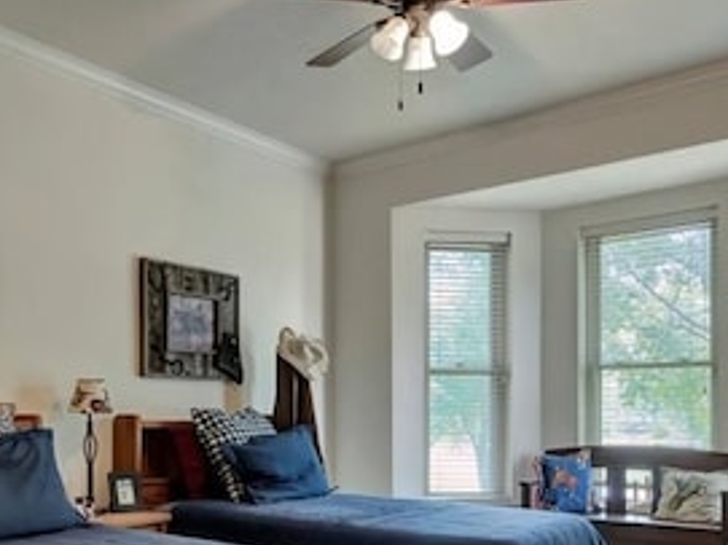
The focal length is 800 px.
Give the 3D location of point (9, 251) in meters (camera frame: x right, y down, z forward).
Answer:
(-1.70, -0.10, 3.70)

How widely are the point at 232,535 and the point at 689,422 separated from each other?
3093 mm

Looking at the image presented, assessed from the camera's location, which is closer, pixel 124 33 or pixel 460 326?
pixel 124 33

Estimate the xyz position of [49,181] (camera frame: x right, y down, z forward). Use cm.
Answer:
(-158, -45, 396)

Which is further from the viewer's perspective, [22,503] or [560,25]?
[560,25]

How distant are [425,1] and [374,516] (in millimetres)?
2081

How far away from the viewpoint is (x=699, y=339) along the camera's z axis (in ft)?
17.4

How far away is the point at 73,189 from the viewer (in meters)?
4.08

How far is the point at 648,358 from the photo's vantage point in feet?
17.9

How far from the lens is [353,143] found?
5.60 meters

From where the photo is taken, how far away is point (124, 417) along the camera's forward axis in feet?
13.2

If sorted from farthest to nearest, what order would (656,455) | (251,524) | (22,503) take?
(656,455) → (251,524) → (22,503)

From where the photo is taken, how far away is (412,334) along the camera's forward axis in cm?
567

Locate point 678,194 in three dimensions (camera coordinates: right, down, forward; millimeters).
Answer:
(1909, -430, 5463)

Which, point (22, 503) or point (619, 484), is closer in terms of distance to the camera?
point (22, 503)

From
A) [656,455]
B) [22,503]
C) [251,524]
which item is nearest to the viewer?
[22,503]

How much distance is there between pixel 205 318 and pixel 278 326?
0.71m

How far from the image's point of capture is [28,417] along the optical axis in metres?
3.54

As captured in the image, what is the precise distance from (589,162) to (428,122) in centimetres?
98

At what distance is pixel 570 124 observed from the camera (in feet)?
16.7

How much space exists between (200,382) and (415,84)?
205 centimetres

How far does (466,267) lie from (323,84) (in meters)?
1.89

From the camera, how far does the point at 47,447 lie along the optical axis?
9.83 ft
